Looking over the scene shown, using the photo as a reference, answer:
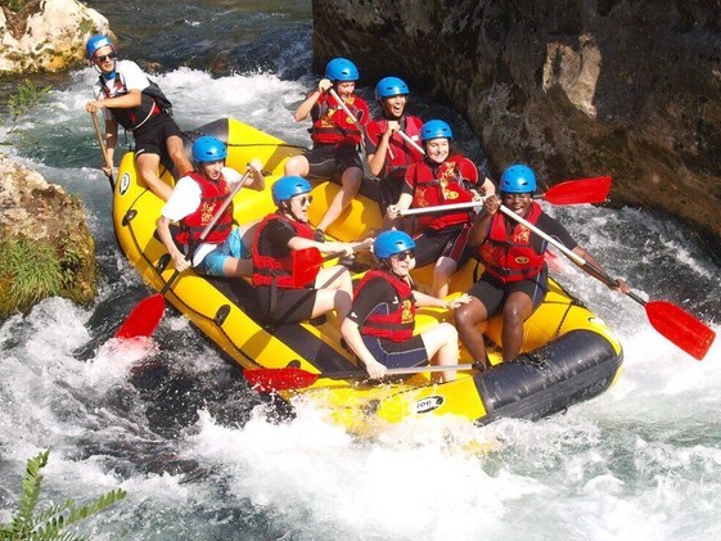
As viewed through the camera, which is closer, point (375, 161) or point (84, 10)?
point (375, 161)

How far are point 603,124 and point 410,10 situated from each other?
3312 mm

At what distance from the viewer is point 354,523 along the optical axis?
5.28m

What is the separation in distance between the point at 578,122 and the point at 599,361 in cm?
238

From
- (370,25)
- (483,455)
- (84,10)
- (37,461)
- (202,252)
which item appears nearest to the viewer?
(37,461)

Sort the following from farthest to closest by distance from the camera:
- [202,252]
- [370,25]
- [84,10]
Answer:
1. [84,10]
2. [370,25]
3. [202,252]

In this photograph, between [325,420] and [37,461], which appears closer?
[37,461]

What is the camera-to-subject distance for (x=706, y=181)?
703 centimetres

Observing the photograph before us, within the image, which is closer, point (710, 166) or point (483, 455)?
point (483, 455)

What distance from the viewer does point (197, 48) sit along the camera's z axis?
13.0 meters

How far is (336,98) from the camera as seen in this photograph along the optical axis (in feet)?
25.0

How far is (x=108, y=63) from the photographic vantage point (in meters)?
7.54

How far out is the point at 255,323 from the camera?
6.36 metres

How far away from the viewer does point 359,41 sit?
1100 centimetres

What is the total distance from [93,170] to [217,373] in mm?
4009

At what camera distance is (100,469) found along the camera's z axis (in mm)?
5763

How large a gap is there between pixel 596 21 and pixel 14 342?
183 inches

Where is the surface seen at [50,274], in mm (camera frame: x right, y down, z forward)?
(-2173, 27, 7264)

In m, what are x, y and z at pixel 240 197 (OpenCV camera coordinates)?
(-0.87, -0.54, 7.54)

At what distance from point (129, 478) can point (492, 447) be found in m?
2.01

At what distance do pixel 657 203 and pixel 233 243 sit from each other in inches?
127

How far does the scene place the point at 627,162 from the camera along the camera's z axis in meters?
7.64

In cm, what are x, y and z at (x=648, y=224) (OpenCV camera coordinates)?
(218, -35, 778)
